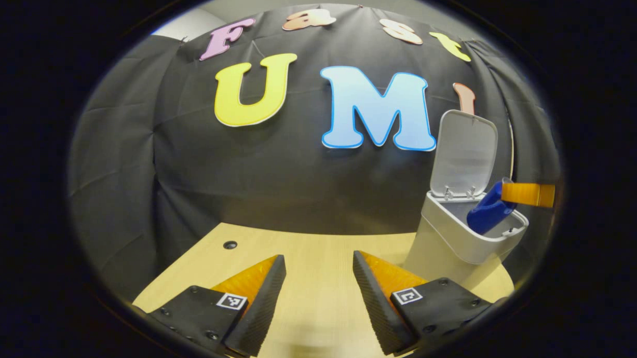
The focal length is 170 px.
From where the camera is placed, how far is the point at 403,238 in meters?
0.649

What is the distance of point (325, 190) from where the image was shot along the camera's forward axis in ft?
1.978

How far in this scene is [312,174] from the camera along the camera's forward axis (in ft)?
1.933

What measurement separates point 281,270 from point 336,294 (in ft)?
1.322

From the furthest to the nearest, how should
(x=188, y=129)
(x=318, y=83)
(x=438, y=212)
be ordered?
(x=188, y=129), (x=318, y=83), (x=438, y=212)

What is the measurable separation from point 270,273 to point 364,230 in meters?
0.612

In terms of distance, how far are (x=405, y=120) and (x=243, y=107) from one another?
593 millimetres

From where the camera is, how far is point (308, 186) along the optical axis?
0.605 m

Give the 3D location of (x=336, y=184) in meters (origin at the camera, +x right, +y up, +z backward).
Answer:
(0.064, -0.022, -0.592)

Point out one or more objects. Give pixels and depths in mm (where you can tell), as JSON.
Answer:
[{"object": "wooden desktop", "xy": [319, 302], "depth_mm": 349}, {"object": "bin", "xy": [449, 240], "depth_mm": 182}, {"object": "upright lid", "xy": [461, 154]}, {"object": "can", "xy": [488, 214]}]

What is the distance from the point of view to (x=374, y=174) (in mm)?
563

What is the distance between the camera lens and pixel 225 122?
550mm

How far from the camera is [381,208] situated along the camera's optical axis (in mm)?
604

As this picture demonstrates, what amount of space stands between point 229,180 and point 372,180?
1.900 feet

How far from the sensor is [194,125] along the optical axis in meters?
0.574

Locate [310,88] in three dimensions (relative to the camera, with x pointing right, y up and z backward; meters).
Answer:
(-0.027, 0.362, -0.501)

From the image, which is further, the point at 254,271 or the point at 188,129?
the point at 188,129

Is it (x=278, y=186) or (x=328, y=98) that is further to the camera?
(x=278, y=186)
